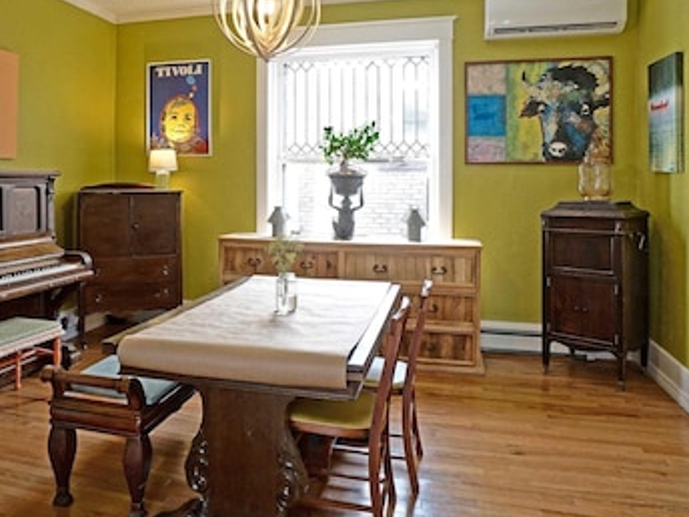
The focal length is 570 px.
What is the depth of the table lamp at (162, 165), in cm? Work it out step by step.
Opposite edges: (163, 146), (163, 188)
Real size ≈ 35.7 cm
Apparent size = 188 - 146 = 42 px
Depth = focal length × real size / apparent size = 570 × 35.7 / 42 = 484.5 cm
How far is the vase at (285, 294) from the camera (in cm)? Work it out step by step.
Opposite edges: (285, 272), (285, 316)
Real size ≈ 19.0 cm
Apparent size = 316 - 272 = 44 px
Depth = focal length × real size / apparent size = 570 × 19.0 / 44 = 246.1 cm
